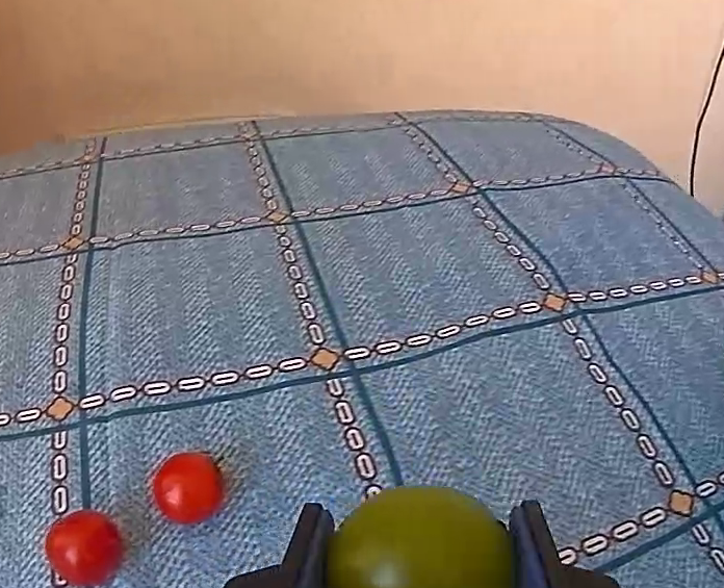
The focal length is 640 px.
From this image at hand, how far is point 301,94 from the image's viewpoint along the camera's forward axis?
1110 mm

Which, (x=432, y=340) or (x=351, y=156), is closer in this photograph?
(x=432, y=340)

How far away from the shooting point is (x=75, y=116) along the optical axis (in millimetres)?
1024

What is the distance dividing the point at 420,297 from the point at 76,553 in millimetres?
213

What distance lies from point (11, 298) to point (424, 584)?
29.8cm

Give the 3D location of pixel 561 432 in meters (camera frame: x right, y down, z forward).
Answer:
(0.088, 0.061, 0.270)

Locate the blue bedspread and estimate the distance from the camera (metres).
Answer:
(179, 253), 0.354 metres

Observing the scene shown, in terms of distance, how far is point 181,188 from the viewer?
419 millimetres

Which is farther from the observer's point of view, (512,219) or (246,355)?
(512,219)

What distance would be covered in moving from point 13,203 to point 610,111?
1196 millimetres

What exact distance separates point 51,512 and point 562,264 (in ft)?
0.95

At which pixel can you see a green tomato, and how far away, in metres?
(419, 567), 0.100 metres

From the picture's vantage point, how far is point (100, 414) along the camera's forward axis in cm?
26.1

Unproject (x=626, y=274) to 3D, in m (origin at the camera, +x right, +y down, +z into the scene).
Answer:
(0.157, -0.014, 0.360)

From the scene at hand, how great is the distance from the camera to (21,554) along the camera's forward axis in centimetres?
20.6

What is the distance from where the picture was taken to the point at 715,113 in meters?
1.30

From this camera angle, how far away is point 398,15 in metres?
1.05

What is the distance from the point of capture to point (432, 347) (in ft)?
1.01

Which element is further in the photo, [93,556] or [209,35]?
[209,35]
